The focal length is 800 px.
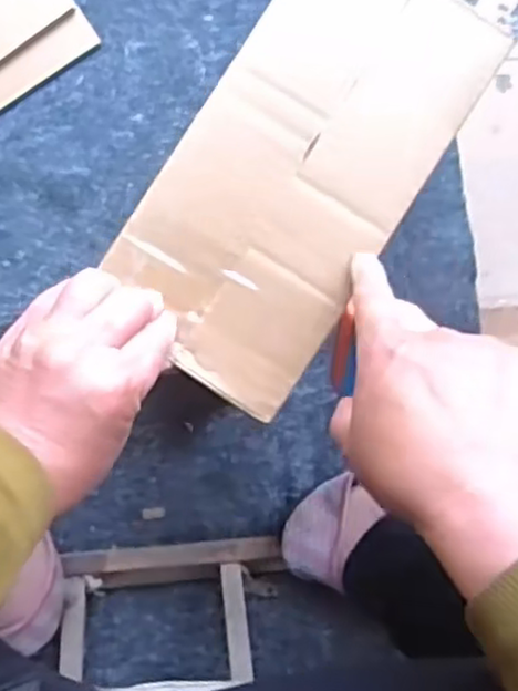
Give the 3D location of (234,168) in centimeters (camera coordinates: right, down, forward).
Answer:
(-1.4, -10.0, 44.4)

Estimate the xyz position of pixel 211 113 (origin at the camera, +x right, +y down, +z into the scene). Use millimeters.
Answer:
(-26, -131, 441)

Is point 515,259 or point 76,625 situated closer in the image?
point 76,625

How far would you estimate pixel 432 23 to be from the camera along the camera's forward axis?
0.445 metres

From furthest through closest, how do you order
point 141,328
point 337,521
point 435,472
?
point 337,521 → point 141,328 → point 435,472

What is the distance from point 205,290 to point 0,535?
17.3cm

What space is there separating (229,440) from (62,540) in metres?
0.163

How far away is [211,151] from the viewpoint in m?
0.443

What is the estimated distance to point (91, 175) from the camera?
26.41 inches

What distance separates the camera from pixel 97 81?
664mm

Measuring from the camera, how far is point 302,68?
444mm

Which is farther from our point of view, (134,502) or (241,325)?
(134,502)

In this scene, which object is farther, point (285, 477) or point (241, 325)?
point (285, 477)

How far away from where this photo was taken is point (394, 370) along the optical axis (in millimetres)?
353

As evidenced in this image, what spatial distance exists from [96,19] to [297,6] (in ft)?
0.947

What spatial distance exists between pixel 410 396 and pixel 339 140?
0.564 feet

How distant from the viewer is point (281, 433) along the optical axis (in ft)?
2.218

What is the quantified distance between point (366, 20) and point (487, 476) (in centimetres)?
27.0

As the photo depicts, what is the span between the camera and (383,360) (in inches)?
14.17

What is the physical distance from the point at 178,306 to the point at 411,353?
0.144 metres

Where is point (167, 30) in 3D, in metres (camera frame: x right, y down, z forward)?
(-0.079, -0.274, 0.673)

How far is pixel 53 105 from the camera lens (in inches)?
25.88

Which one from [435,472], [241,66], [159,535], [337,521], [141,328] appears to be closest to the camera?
[435,472]
